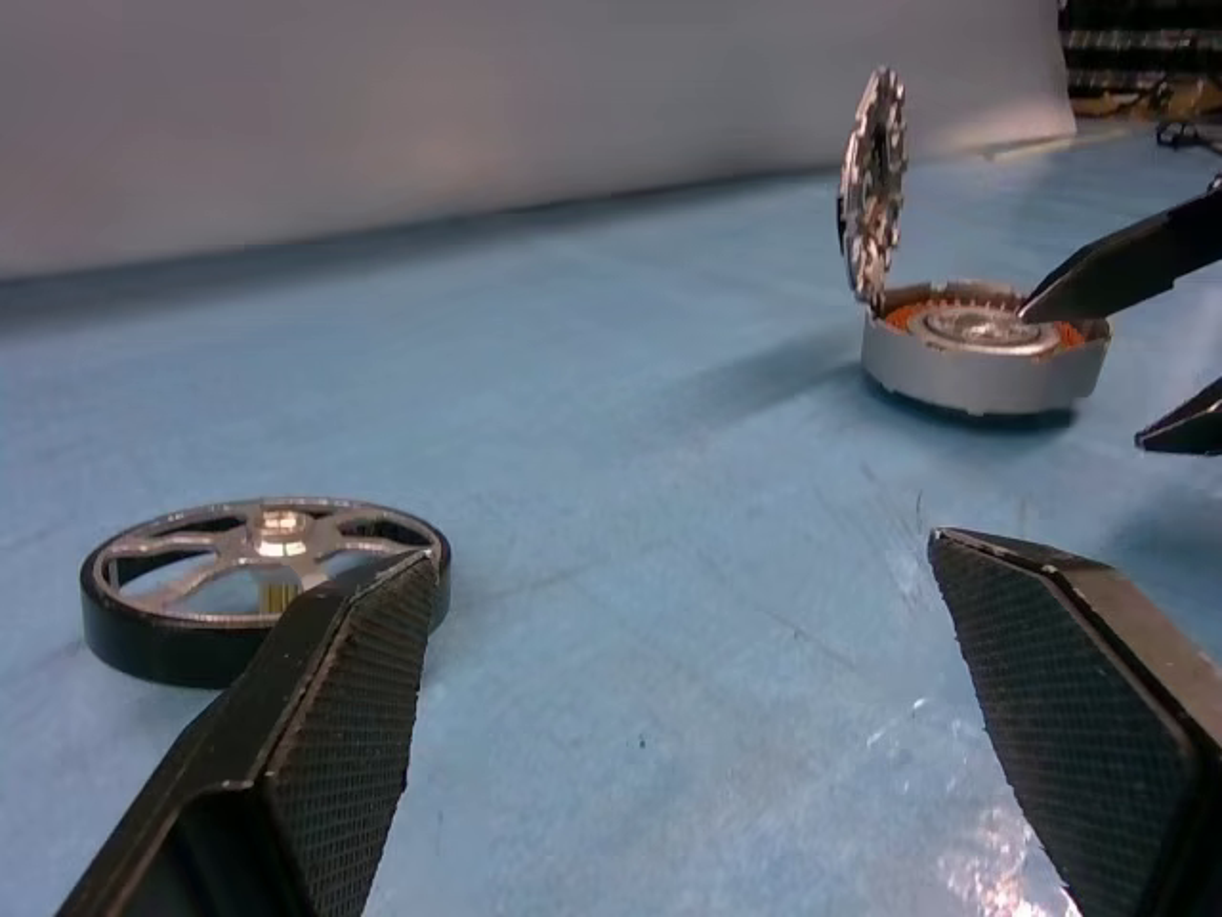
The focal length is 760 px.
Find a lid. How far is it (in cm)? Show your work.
Position in the image: (884, 190)
Endpoints: (859, 299), (883, 67)
Apparent span = √((883 - 859)² + (299 - 67)²) = 233 px
Real span ≈ 9.1 cm
Distance = focal length × real span / apparent span = 760 × 9.1 / 233 = 29.7 cm
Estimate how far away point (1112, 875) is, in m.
0.07
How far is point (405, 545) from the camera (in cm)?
20.4
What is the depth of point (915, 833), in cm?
15.7
